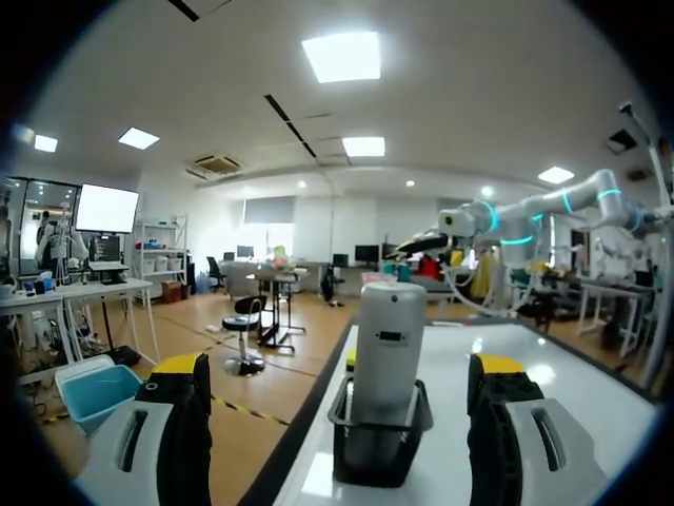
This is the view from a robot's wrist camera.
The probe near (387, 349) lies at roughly 14 cm from the camera.
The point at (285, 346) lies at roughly 222 cm from the camera.
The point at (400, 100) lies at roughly 189 cm from the camera.
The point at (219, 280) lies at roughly 472 cm from the camera.
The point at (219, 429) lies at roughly 85 cm from the camera.
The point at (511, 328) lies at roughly 56 cm from the camera.
